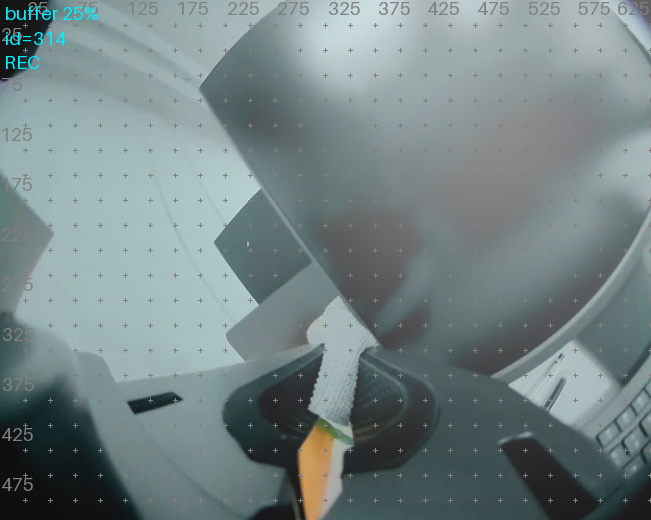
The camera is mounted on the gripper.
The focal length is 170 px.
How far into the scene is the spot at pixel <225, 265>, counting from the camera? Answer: Approx. 76 cm
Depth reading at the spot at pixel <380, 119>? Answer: Approx. 6 cm
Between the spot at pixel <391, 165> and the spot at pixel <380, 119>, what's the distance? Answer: Approx. 2 cm
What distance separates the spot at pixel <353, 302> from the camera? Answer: Approx. 9 cm
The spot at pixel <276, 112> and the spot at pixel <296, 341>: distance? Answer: Approx. 28 cm
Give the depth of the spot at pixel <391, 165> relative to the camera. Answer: Approx. 6 cm
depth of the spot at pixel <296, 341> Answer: Approx. 26 cm
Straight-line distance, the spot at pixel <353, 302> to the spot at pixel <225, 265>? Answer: Approx. 83 cm
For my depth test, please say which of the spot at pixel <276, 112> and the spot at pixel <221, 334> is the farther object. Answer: The spot at pixel <221, 334>
